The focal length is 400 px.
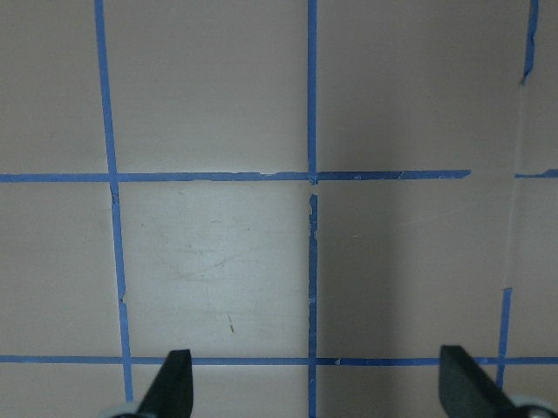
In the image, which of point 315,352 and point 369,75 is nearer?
point 369,75

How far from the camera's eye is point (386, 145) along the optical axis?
1.563 ft

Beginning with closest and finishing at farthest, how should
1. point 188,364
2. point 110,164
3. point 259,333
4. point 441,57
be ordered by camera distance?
point 188,364 → point 441,57 → point 110,164 → point 259,333

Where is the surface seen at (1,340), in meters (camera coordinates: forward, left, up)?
(0.529, 0.369, -0.171)

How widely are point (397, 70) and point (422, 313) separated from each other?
297 mm

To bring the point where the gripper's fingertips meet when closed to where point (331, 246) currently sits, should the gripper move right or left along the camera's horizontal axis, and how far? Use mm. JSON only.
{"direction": "right", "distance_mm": 50}

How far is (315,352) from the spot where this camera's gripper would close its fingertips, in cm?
38.3

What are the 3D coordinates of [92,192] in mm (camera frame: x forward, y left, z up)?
(494, 230, 23)

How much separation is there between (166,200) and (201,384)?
0.811 ft

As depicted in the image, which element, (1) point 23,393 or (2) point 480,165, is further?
(1) point 23,393

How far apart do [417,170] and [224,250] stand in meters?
0.25

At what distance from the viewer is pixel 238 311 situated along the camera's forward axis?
51.5 cm

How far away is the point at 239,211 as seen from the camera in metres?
0.49

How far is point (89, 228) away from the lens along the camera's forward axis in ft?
1.65

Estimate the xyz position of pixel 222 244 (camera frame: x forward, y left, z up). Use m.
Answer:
(0.501, 0.073, -0.042)

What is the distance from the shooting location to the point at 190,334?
0.52 metres

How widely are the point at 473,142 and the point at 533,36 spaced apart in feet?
0.43

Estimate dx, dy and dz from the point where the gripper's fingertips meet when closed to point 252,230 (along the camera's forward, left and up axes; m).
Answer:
(0.337, 0.048, 0.033)

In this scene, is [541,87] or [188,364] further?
[541,87]

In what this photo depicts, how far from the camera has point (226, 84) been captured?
0.47 m

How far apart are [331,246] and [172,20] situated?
32.2 cm

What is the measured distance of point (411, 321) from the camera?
51.1 cm

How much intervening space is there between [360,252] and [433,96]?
0.20 meters

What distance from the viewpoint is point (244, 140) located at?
18.87 inches

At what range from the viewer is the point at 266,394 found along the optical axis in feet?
1.75

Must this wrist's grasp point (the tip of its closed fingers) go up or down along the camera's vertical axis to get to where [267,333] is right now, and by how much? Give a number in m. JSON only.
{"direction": "down", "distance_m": 0.100}

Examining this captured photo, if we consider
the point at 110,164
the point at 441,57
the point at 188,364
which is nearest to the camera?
the point at 188,364
